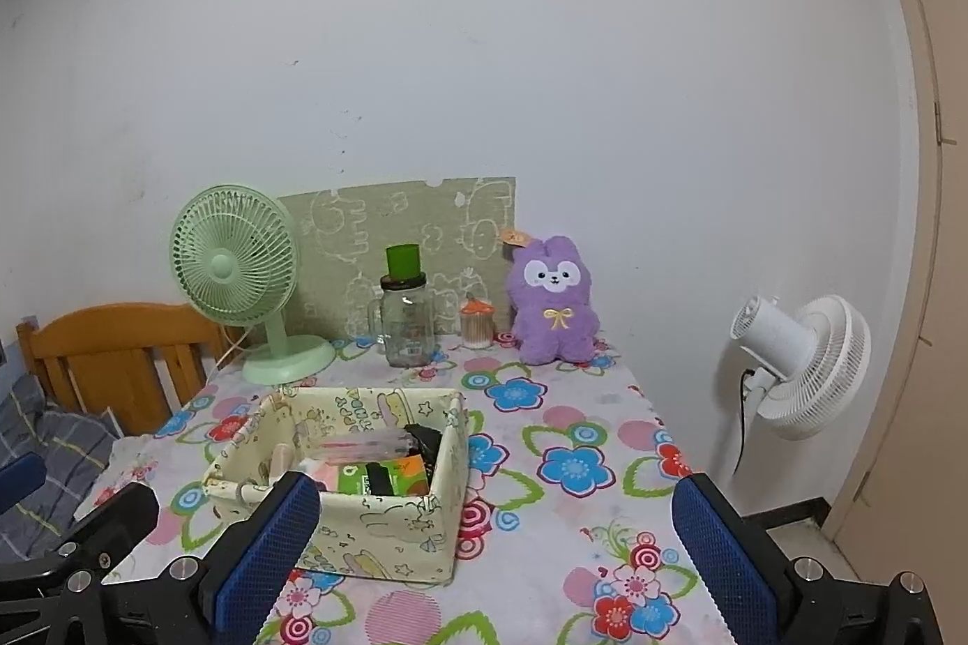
> Moving the white fan at (813, 356) the greatest distance sideways to touch a side border, which border, right or left, would it touch?
Left
> Should the camera pan right to bring the white fan at (813, 356) to the centre of the shot?
Yes
